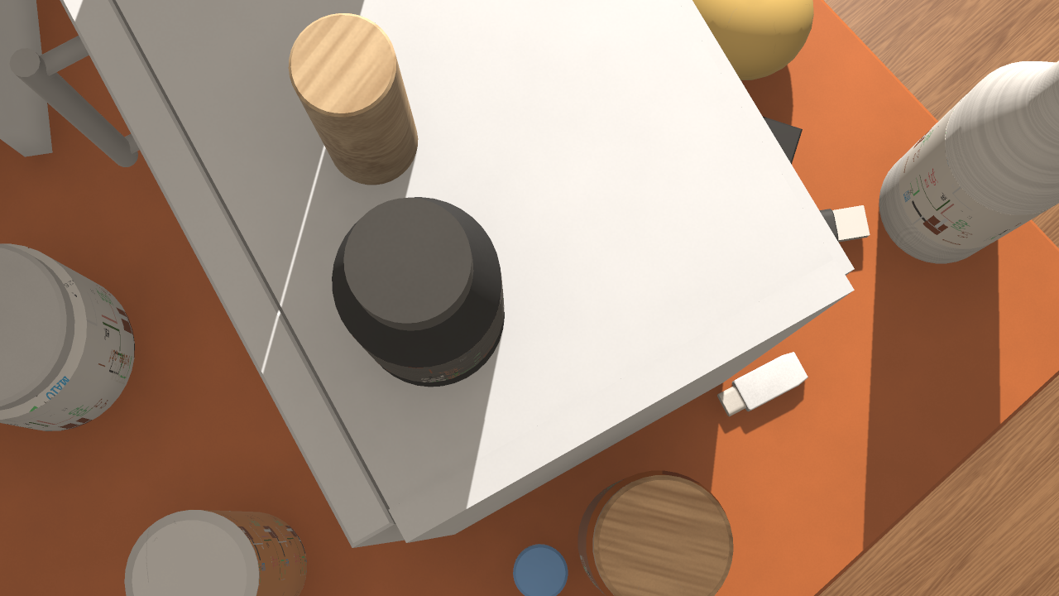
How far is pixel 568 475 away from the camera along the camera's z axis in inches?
27.58

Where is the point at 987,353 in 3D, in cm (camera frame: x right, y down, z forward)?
(22.7, 2.8, 71.0)

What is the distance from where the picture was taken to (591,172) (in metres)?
0.432

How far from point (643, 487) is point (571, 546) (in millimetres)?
126

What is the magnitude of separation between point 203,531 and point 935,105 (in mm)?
1052

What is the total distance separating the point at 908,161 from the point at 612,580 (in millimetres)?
248

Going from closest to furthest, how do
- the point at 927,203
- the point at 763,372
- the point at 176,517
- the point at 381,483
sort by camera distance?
1. the point at 381,483
2. the point at 176,517
3. the point at 927,203
4. the point at 763,372

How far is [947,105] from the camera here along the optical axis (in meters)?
1.426

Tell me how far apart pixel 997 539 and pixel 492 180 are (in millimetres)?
1068

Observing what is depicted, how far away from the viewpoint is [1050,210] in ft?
4.624

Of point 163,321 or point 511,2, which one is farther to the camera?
point 163,321

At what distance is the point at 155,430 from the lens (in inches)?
27.69

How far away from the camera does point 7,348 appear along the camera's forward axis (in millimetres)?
605

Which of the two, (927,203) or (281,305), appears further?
(927,203)

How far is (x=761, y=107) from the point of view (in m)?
0.730

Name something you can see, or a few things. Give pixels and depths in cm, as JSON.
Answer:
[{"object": "jar", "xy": [656, 537], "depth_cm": 57.7}, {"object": "bottle", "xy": [420, 290], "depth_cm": 33.5}]

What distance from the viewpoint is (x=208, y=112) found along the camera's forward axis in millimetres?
434

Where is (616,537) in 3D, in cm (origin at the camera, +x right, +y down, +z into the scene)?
(3.5, 9.6, 57.6)
